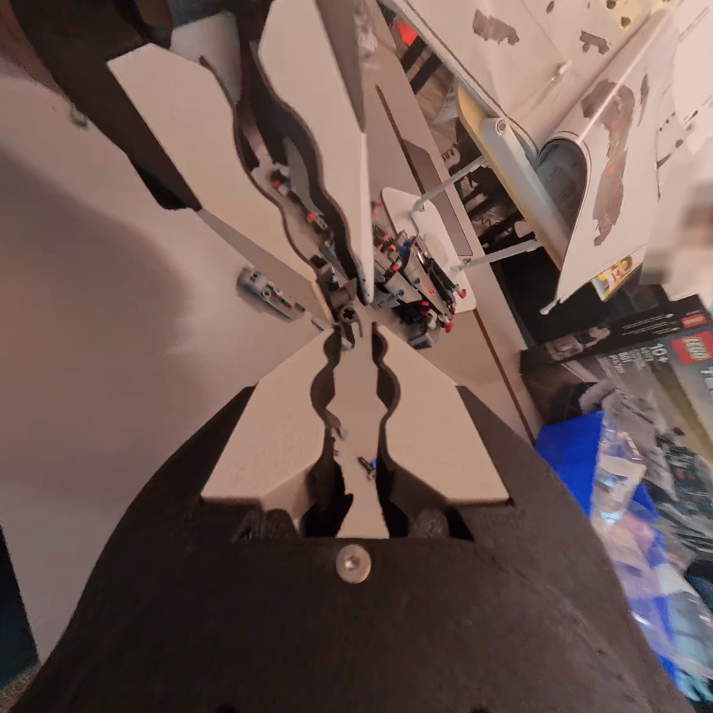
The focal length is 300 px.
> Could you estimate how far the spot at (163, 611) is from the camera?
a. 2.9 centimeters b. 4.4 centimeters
b
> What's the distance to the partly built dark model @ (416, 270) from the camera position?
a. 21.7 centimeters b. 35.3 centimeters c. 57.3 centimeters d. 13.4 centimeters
b
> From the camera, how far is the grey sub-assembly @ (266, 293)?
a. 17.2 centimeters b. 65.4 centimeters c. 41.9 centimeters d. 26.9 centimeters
d
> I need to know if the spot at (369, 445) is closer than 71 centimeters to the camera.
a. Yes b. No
a
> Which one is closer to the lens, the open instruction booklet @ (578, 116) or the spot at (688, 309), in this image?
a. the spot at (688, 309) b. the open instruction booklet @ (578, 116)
b
